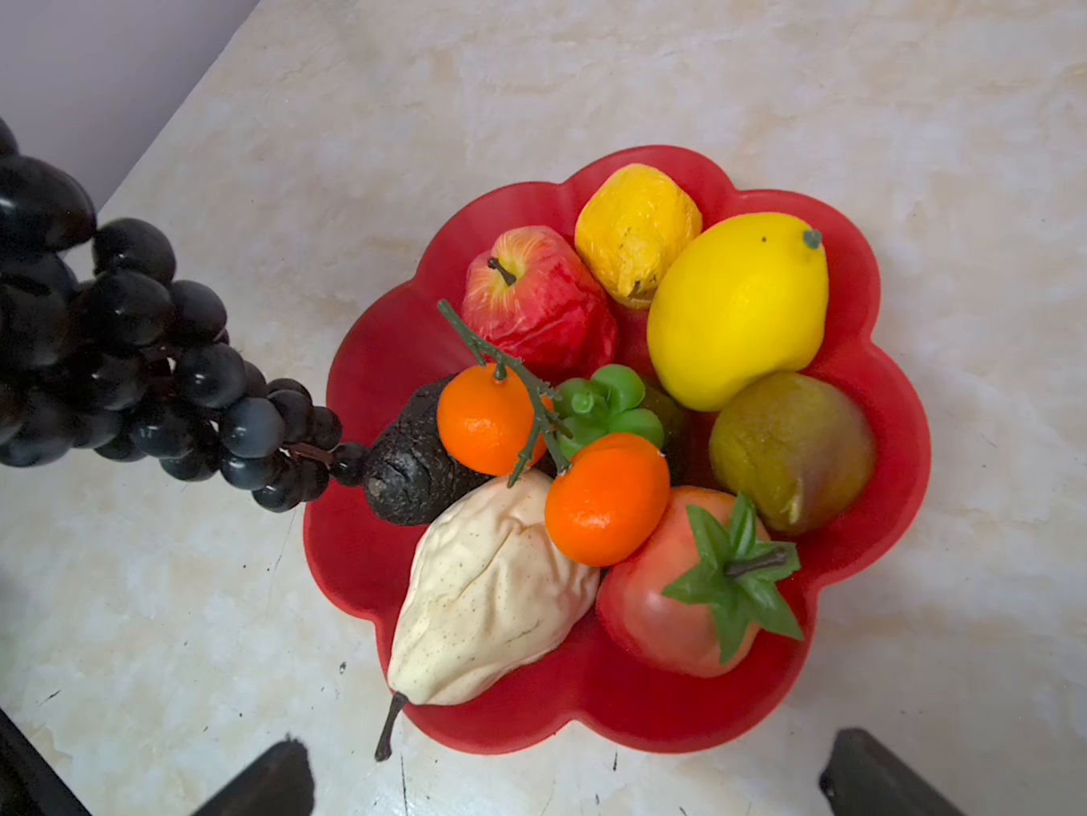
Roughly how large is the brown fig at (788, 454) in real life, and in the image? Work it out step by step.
True size ≈ 4.7 cm
Edge pixels: (749, 497), (844, 394)
Apparent size = sqrt((844 - 749)^2 + (497 - 394)^2) = 140 px
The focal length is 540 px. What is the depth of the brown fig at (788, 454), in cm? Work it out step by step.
Distance from the camera = focal length * true size / apparent size = 540 * 4.7 / 140 = 18.1 cm
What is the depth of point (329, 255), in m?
0.387
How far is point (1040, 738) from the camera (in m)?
0.181
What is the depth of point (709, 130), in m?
0.324
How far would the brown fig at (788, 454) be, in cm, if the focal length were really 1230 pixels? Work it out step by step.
Distance from the camera = focal length * true size / apparent size = 1230 * 4.7 / 140 = 41.3 cm
